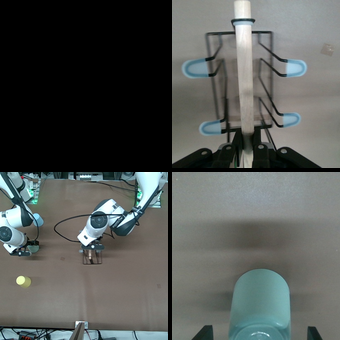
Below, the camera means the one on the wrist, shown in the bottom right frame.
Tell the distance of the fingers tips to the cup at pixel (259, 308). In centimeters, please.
About 4 centimeters.
